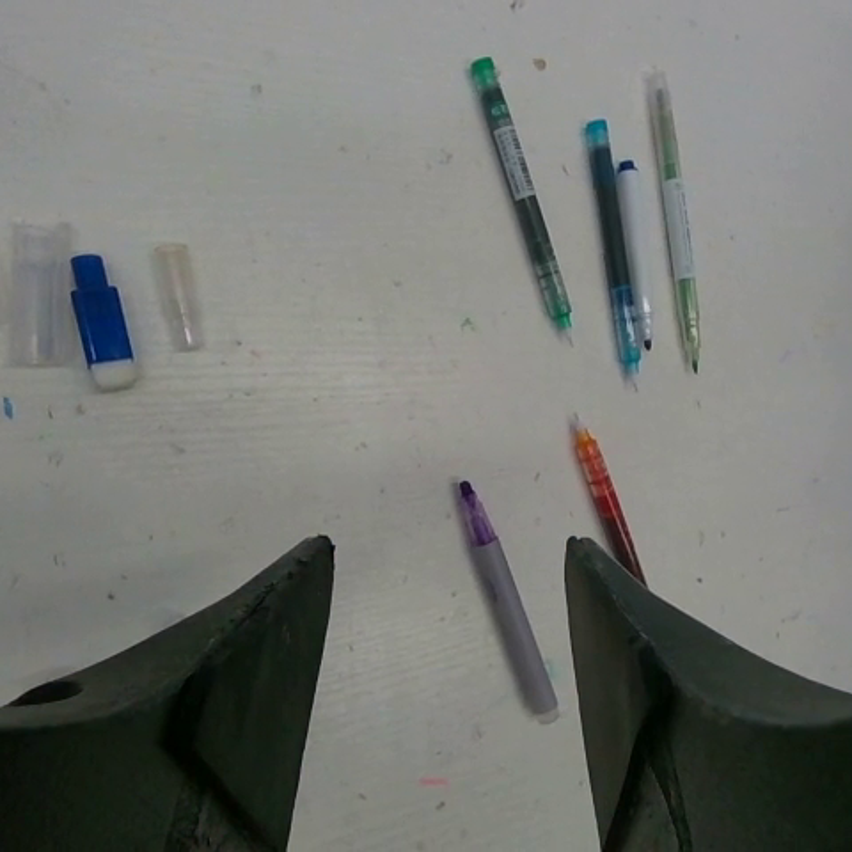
Robot self-check: advance 20 cm in gripper direction; still short of the blue cap at x=98, y=320? -> No.
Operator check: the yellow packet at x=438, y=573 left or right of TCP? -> The camera can't see the yellow packet from here.
